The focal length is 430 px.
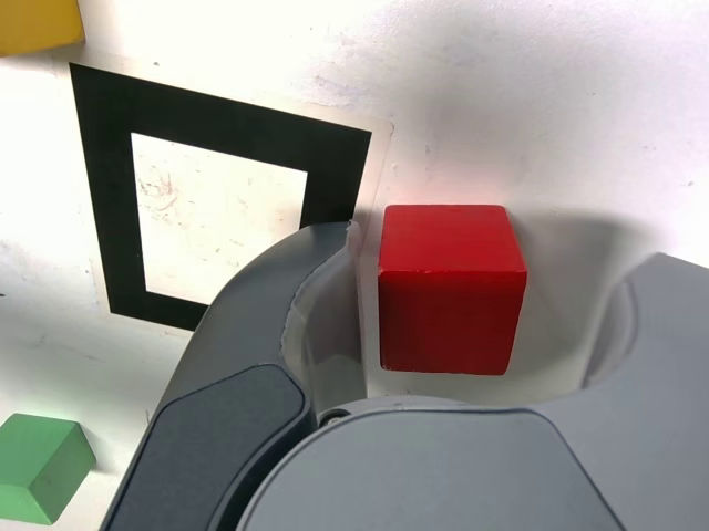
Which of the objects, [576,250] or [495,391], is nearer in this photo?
[576,250]

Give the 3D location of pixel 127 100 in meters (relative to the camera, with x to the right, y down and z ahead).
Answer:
(-0.072, -0.053, 0.138)

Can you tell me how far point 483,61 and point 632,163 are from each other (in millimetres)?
57

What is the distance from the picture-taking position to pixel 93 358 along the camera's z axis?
214mm

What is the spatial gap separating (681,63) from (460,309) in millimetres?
90

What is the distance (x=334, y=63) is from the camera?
0.125m

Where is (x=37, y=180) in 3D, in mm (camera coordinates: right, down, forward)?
(-117, -32, 159)

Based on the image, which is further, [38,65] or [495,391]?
[495,391]

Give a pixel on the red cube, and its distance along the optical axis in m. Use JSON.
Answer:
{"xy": [451, 288], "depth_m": 0.111}

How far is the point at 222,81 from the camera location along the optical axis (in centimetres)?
13.2

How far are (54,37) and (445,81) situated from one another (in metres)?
0.109

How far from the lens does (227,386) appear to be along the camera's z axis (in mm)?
73

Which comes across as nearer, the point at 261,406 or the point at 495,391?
the point at 261,406

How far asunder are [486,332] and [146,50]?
12.9 centimetres

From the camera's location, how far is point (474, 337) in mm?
118

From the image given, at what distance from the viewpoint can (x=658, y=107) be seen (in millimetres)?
122

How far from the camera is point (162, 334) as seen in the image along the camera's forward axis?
198 millimetres

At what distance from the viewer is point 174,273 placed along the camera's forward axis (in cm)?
17.7
